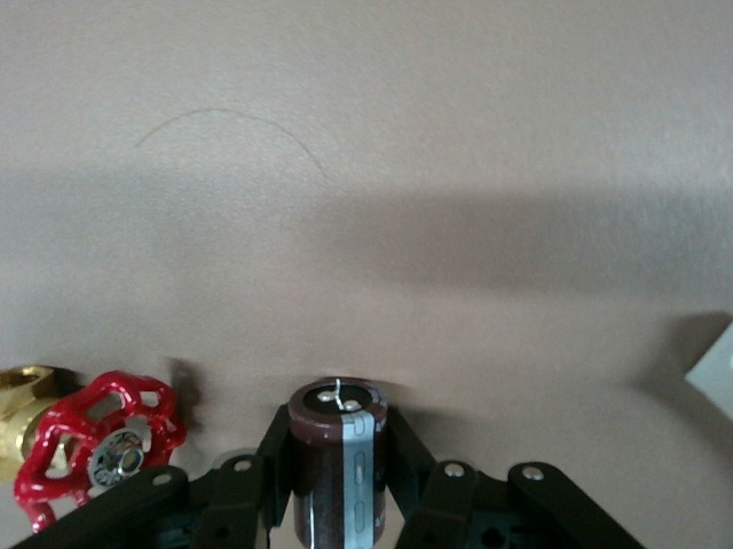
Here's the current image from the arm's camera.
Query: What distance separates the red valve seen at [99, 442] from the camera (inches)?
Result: 4.9 inches
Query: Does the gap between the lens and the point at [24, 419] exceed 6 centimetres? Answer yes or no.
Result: Yes
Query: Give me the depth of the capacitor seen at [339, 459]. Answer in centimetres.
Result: 12.9 centimetres
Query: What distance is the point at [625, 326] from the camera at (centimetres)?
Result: 13.6 centimetres
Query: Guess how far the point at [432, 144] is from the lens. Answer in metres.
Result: 0.135 metres
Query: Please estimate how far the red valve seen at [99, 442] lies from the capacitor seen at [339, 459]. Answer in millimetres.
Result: 69 millimetres
